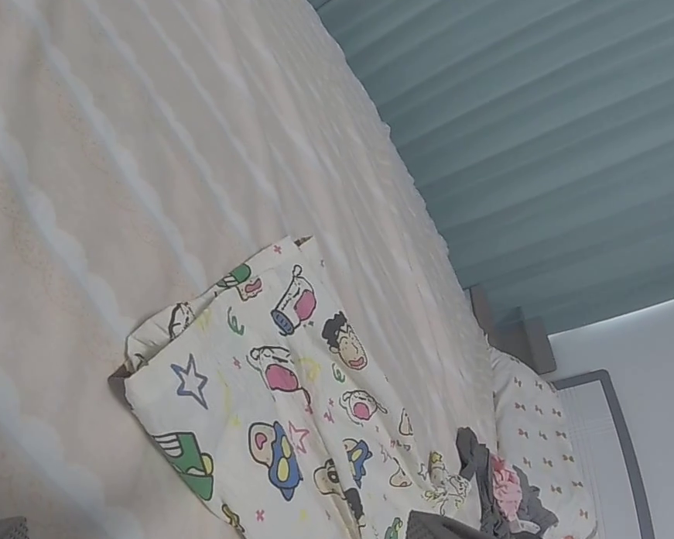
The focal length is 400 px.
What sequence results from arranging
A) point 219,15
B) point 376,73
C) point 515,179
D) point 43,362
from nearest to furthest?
point 43,362
point 219,15
point 376,73
point 515,179

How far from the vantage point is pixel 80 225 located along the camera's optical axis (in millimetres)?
184

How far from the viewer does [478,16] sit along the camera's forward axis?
1273 mm

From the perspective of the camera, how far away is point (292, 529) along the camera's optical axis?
222 millimetres

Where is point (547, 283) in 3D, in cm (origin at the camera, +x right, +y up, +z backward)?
(95.3, -4.0, -180.4)

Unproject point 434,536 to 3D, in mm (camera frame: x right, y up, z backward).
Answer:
(26, -59, -81)

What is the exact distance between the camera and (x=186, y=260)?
251 mm

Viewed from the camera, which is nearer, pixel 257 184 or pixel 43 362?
pixel 43 362

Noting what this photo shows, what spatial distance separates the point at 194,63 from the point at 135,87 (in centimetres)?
11.4

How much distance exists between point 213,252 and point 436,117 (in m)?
1.399

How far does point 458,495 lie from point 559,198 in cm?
136.3

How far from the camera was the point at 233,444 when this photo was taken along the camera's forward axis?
198mm

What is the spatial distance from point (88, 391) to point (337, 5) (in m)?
1.499

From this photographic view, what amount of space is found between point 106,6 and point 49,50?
4.21 inches

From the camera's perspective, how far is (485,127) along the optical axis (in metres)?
1.480

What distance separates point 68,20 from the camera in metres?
0.227

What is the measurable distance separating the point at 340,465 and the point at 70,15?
1.310ft

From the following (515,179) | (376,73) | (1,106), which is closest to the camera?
(1,106)

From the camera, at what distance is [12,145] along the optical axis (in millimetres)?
159

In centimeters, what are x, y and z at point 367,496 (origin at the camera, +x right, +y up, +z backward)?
(3.8, -20.8, -34.9)

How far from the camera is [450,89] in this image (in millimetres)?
1421

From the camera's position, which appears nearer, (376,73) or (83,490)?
(83,490)

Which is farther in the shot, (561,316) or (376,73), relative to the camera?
(561,316)
